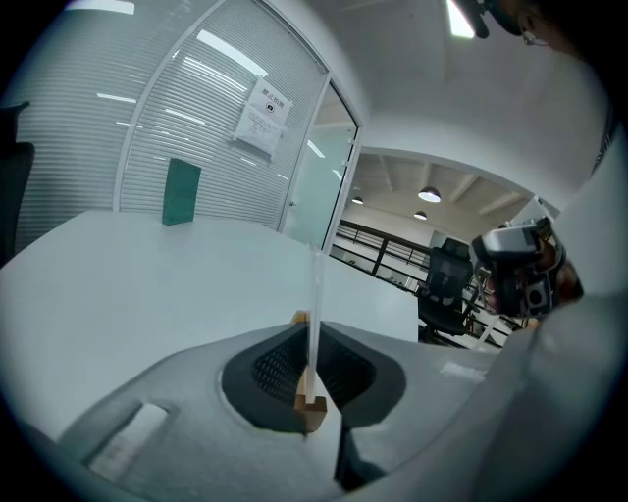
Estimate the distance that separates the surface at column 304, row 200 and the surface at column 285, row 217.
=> It comes to 0.42m.
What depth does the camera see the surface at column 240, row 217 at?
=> The camera is 0.97m from the surface at column 240, row 217.
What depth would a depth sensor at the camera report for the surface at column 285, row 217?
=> The camera is 1.30m from the surface at column 285, row 217.
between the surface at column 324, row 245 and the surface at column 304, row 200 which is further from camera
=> It would be the surface at column 324, row 245.
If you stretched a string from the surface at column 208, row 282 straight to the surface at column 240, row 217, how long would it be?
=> Looks like 0.84m.
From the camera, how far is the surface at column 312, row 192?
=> Estimated at 1.66m.
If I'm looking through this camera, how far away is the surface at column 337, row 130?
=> About 1.56m from the camera.
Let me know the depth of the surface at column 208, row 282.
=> Estimated at 0.25m.
